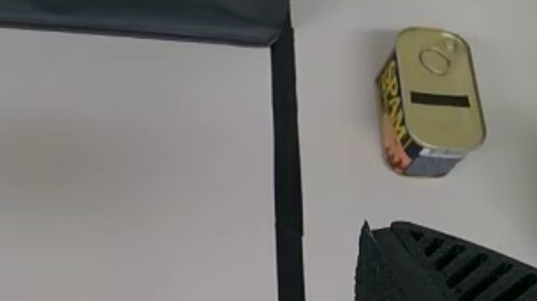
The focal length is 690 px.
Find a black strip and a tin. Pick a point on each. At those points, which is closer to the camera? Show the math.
Black strip: at (284, 85), depth ~ 52.7 cm
Tin: at (434, 125), depth ~ 46.5 cm
Depths: 46.5 < 52.7
Closer to the camera: tin
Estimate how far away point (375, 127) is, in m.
0.516
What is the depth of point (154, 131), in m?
0.501
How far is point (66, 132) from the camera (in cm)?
49.6
